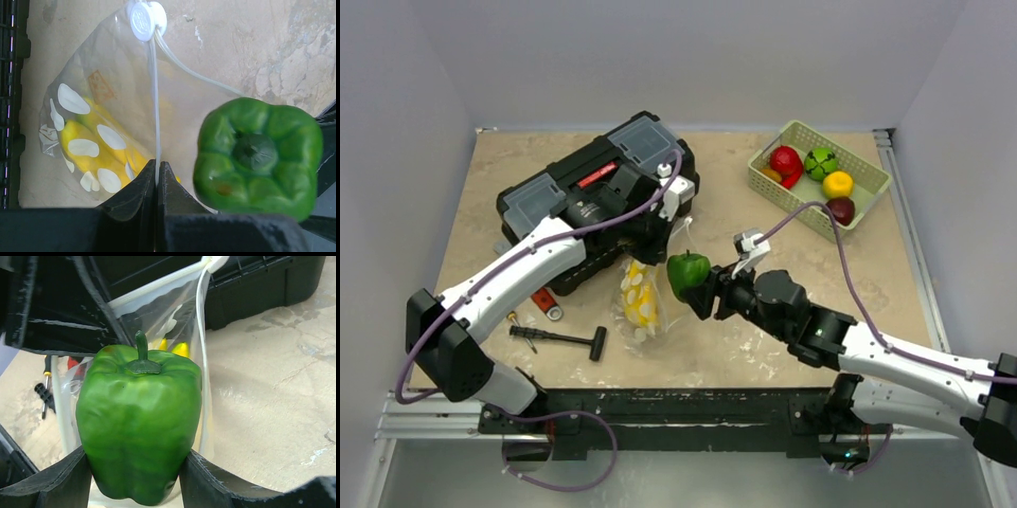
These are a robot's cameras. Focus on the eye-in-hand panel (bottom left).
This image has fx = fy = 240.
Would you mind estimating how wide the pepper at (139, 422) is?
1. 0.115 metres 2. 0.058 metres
2

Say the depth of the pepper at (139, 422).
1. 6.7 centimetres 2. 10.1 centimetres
2

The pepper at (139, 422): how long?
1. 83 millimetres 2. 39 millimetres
1

